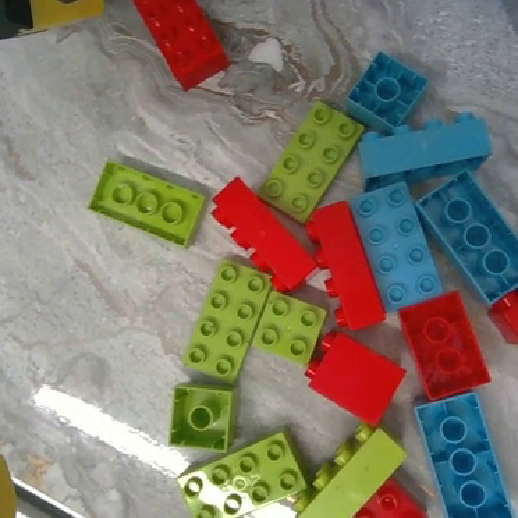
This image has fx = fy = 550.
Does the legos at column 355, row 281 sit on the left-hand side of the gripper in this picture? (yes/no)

no

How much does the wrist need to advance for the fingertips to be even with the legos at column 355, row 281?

Looks like 17.3 centimetres.

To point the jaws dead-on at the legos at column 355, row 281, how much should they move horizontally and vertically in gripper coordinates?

Move 4.1 centimetres right and 5.0 centimetres down.

